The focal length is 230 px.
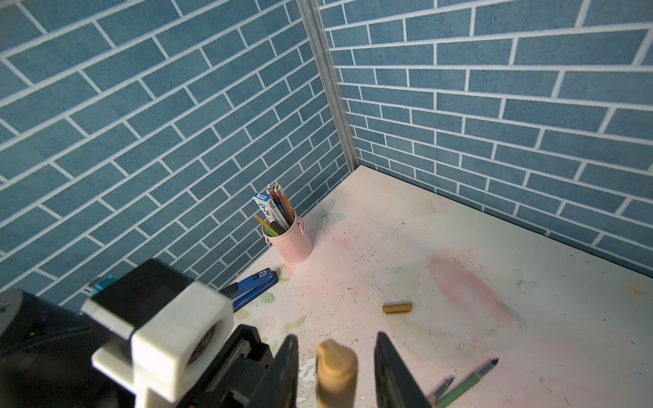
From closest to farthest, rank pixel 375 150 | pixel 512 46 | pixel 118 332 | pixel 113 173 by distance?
1. pixel 118 332
2. pixel 512 46
3. pixel 113 173
4. pixel 375 150

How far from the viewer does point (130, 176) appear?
46.0 centimetres

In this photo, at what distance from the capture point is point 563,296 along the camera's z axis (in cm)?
39.5

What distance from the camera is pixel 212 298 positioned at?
100mm

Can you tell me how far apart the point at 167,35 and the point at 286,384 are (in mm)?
569

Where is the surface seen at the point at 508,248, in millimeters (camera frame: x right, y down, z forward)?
(370, 70, 473)

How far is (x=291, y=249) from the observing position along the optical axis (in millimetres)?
573

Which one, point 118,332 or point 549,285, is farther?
point 549,285

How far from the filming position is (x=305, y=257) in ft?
2.005

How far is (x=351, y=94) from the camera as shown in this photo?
0.640 metres

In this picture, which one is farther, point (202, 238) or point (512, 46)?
point (202, 238)

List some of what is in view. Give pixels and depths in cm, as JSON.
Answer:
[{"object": "loose golden-brown cap", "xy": [397, 308], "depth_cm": 45.2}]

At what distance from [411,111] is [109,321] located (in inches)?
22.70

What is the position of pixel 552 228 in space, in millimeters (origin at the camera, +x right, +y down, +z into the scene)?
(441, 31, 453)

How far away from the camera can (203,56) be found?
46.4 centimetres

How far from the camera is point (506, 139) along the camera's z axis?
1.353 feet

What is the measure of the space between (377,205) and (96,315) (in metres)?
0.615

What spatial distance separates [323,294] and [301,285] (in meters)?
0.064
